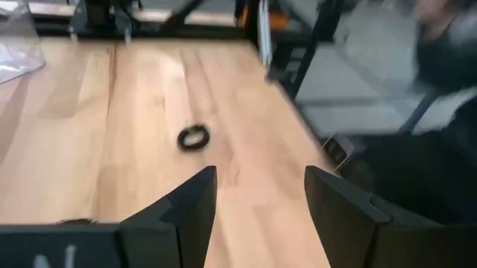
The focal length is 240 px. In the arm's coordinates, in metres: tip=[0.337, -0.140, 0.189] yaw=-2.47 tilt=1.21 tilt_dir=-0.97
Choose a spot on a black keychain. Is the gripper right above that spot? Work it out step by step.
Black keychain: at (193, 138)
Spot straight below the gripper: below the image
Gap right in the image ≈ -0.055 m
Gap up in the image ≈ 0.214 m
Image right, in the arm's axes = (cos(yaw), sin(yaw)) = (cos(-2.47), sin(-2.47)) = (-0.783, -0.622)
Image up, in the arm's axes = (-sin(yaw), cos(yaw)) = (0.622, -0.783)
Move = gap right · image right + gap up · image up = -0.055 · (-0.783, -0.622) + 0.214 · (0.622, -0.783) = (0.176, -0.133) m
Target = tip + move = (0.337, -0.140) + (0.176, -0.133) = (0.513, -0.273) m
Length of the move = √(0.176² + (-0.133)²) = 0.221 m
Lined up (within 0.02 m)? 0.221 ≥ 0.02, so no
